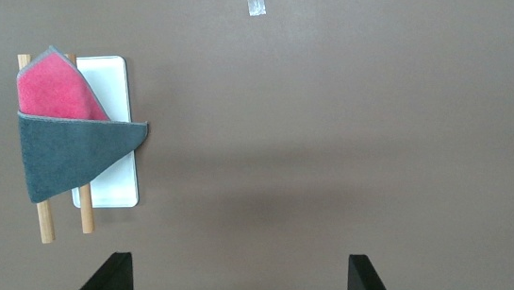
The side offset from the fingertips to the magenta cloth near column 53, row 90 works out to 25 cm to the left.
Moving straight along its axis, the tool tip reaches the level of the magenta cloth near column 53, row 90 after 29 cm.
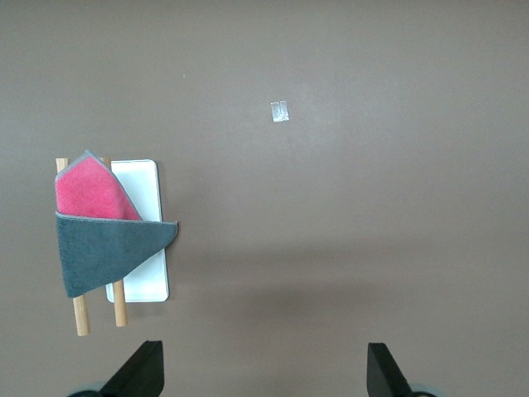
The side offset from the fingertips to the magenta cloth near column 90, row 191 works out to 25 cm to the left.
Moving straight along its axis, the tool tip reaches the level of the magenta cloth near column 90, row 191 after 29 cm.
